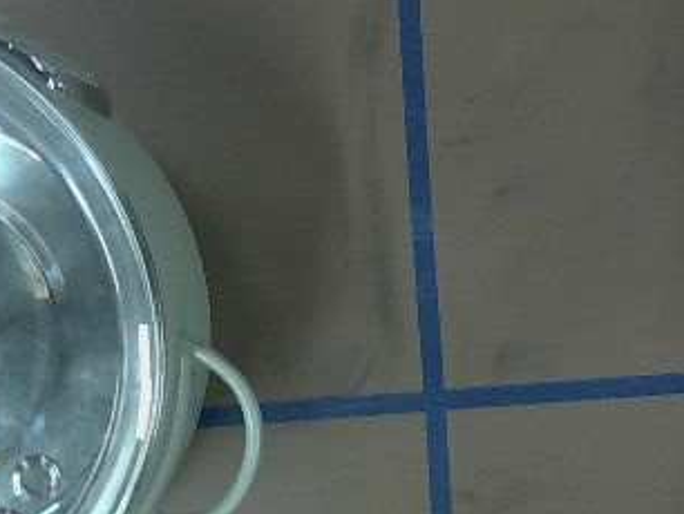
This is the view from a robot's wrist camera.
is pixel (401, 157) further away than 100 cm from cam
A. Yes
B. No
B.
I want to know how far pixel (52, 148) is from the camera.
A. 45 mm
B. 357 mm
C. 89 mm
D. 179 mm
B.
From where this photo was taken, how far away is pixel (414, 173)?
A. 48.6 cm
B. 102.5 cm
A.
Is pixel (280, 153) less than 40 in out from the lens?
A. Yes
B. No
A.
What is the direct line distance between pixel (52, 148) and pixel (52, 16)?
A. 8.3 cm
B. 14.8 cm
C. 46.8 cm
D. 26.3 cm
B.
